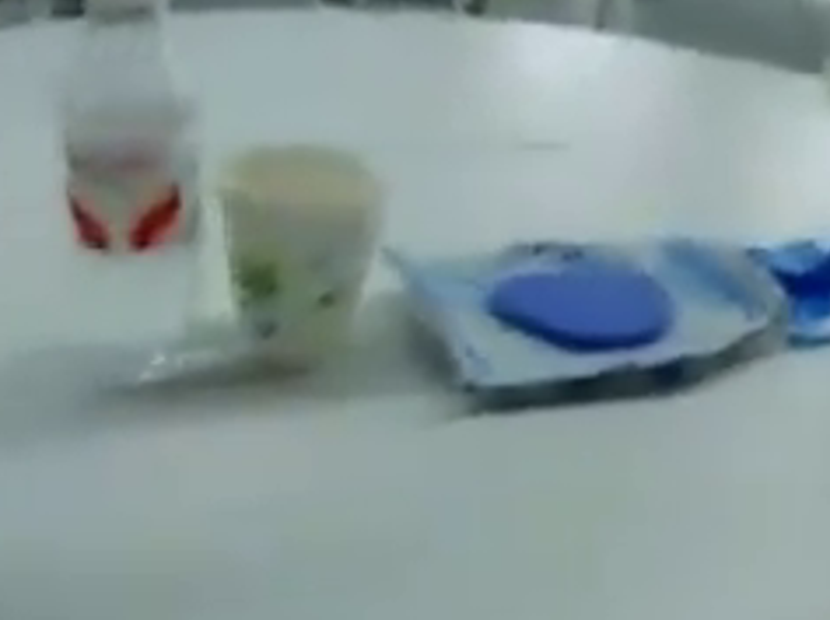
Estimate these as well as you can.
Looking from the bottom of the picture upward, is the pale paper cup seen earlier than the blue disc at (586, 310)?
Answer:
no
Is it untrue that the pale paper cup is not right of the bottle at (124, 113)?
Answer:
yes
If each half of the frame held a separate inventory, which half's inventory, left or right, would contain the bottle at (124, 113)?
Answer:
left
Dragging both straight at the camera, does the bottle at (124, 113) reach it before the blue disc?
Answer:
yes
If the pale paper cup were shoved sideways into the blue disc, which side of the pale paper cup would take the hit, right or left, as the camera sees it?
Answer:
right
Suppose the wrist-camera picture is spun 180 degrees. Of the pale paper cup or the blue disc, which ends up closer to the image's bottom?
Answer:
the pale paper cup
